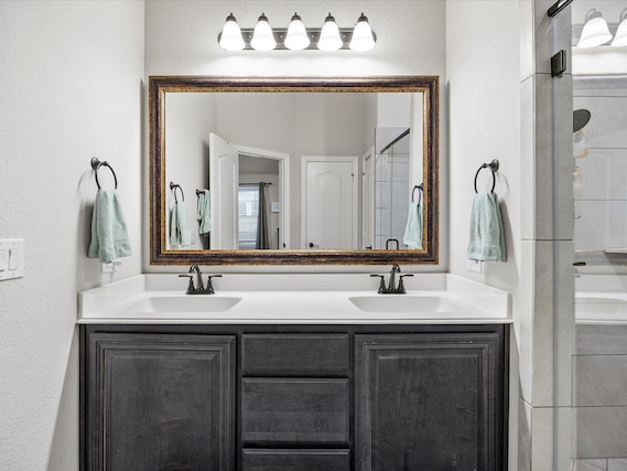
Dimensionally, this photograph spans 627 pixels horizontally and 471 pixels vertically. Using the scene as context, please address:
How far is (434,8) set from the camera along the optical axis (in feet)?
7.07

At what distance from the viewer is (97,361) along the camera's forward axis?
152 cm

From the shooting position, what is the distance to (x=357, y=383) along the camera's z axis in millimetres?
1533

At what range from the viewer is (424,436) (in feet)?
5.03

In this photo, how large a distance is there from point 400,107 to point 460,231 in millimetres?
722

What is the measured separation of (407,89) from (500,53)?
24.5 inches

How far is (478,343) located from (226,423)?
3.26ft

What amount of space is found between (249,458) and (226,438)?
0.12 meters

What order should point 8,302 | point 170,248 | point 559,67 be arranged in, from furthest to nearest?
point 170,248
point 559,67
point 8,302

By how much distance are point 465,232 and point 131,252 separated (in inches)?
61.6

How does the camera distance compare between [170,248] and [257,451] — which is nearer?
[257,451]

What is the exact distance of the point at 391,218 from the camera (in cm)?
217

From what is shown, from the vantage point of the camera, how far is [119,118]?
185 centimetres

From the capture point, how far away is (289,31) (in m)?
2.07

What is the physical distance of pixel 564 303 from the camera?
1.36m

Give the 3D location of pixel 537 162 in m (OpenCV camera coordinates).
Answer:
(0.76, -0.25, 1.40)

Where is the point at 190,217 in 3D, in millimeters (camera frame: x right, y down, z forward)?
(-661, -94, 2153)

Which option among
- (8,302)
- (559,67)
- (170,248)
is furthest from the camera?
(170,248)

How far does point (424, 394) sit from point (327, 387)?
365 millimetres

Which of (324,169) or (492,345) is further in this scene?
(324,169)

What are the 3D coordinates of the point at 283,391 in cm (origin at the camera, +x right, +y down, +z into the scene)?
(-11, 58, 152)

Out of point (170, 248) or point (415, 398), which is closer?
point (415, 398)

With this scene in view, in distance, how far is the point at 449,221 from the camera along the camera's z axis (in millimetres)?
2184
